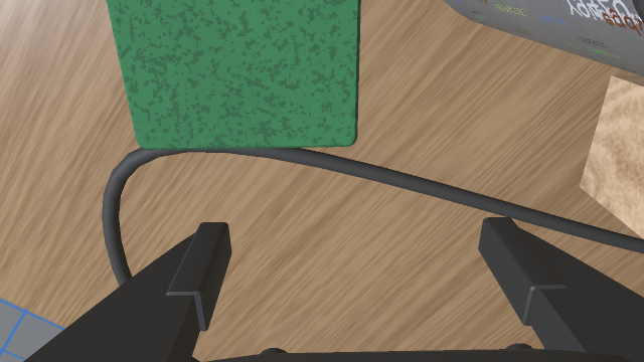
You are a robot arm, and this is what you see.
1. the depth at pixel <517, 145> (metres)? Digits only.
0.172
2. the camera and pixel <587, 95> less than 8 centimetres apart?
nope
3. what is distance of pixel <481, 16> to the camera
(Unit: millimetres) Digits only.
120
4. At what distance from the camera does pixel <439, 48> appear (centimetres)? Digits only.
15.5
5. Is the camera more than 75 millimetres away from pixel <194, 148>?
yep
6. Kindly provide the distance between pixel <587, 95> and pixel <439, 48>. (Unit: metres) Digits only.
0.061
